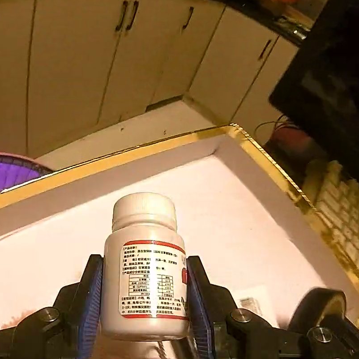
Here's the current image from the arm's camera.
Query: In this picture, how far from the camera is the tape roll near (321, 304)? Give it in cm.
Result: 13 centimeters
Query: In this picture, how far from the camera is the white pill bottle near (146, 273)? Give it in cm.
Result: 10 centimeters
Query: Would the white pill bottle near (146, 273) make it through a 2 centimeters-wide passage?
Result: no
Query: Tell me how far it is between the white pill bottle near (146, 273) and the tape roll near (321, 304). Give it in cm.
Result: 12 centimeters
